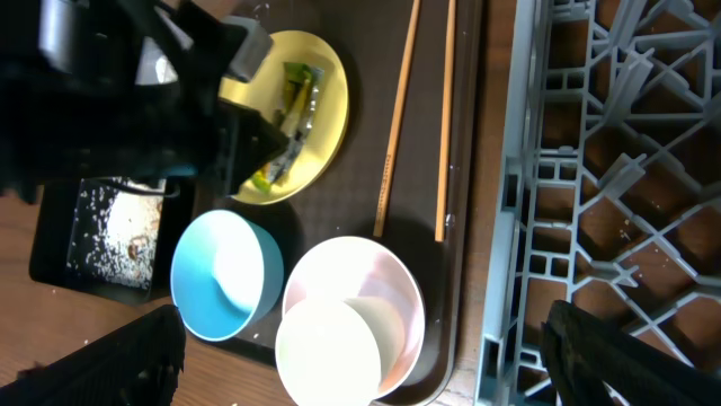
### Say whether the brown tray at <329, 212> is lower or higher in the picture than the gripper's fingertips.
In the picture, the brown tray at <329, 212> appears higher than the gripper's fingertips.

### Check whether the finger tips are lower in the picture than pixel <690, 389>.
No.

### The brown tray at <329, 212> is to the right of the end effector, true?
No

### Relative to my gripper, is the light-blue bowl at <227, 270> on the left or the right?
It's left for the light-blue bowl at <227, 270>.

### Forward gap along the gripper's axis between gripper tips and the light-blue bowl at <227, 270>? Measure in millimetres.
Still 252 mm.

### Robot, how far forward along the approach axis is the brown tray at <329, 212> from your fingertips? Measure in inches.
Estimated 9.5 in.

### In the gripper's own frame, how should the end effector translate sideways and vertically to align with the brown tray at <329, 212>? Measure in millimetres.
You'd move 28 mm left and 84 mm down.

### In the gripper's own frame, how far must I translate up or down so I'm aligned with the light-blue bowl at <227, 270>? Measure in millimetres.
Shift 158 mm down.

